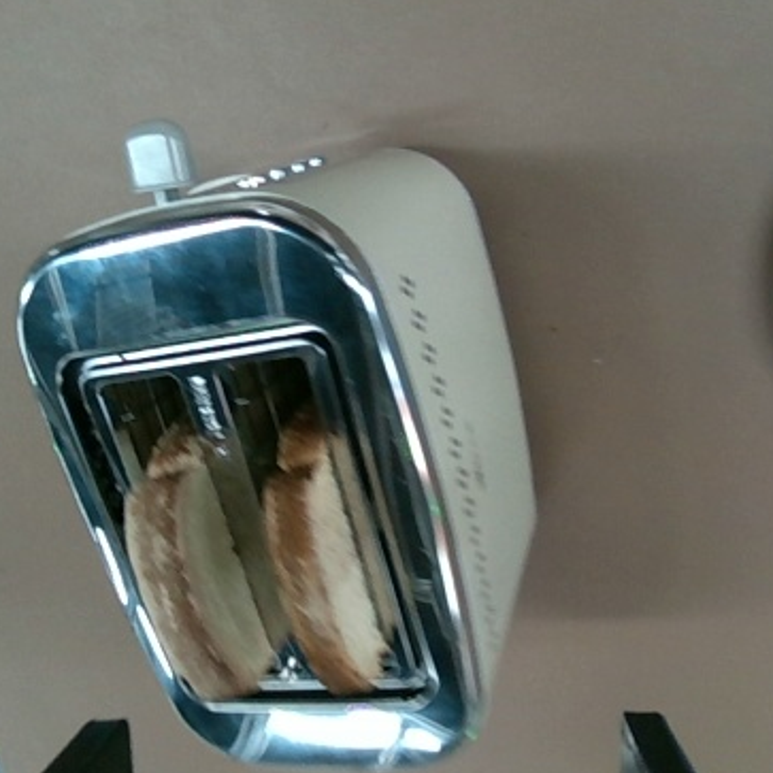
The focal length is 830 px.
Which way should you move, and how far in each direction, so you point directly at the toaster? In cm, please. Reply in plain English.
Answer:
5.2 cm to the left and 8.6 cm up in the gripper frame.
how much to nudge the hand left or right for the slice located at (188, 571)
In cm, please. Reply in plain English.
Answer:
Best guess: 7.6 cm to the left.
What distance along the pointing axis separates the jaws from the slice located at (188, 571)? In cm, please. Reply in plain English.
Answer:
That'd be 12.3 cm.
